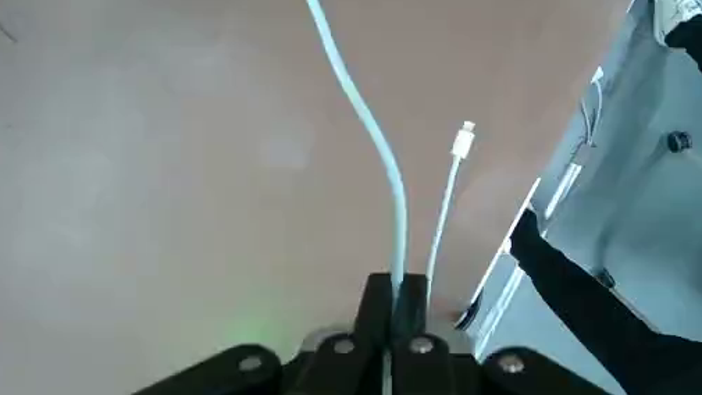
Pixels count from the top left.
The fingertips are 377 mm off the work surface.
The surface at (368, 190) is 0 mm above the work surface.
